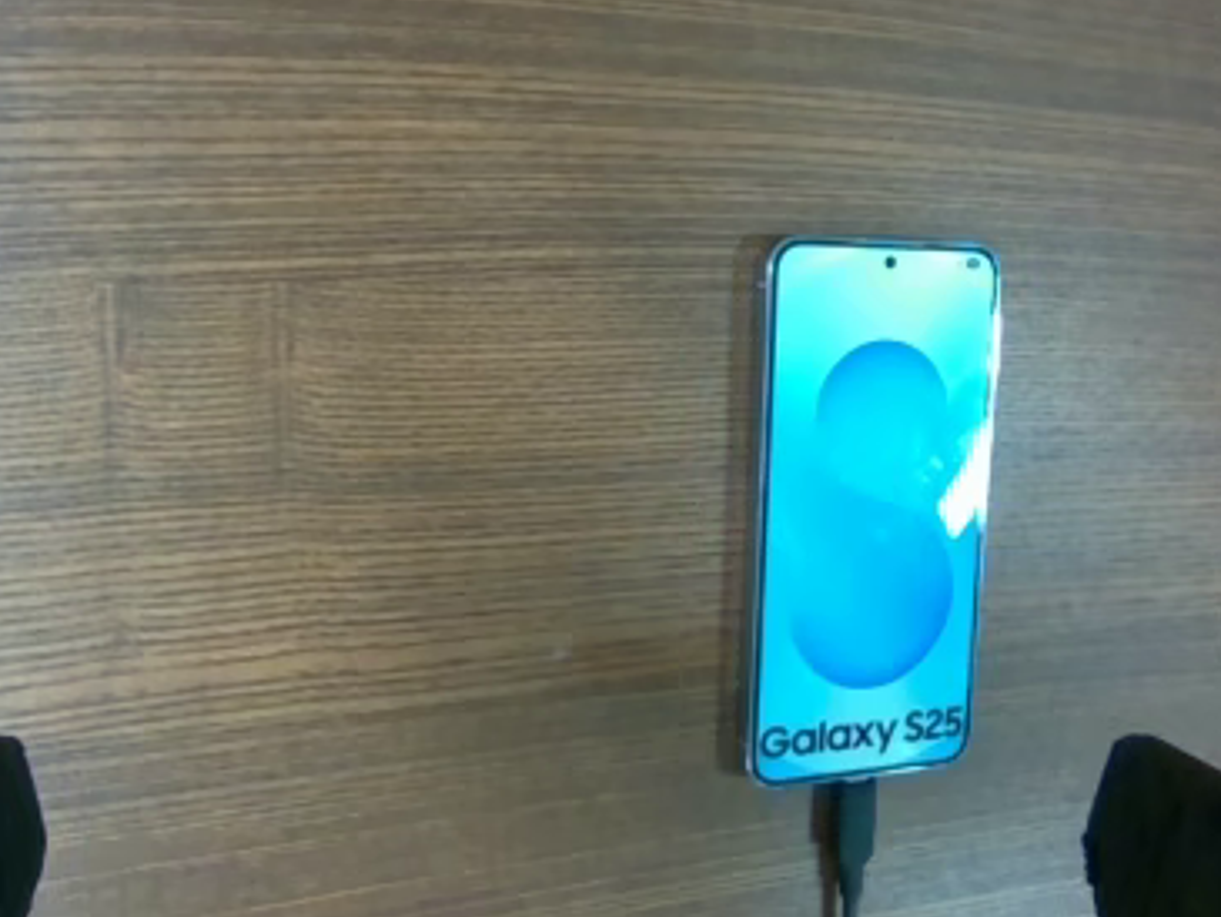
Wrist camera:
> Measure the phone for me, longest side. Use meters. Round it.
0.15 metres
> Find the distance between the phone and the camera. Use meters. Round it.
0.29 metres
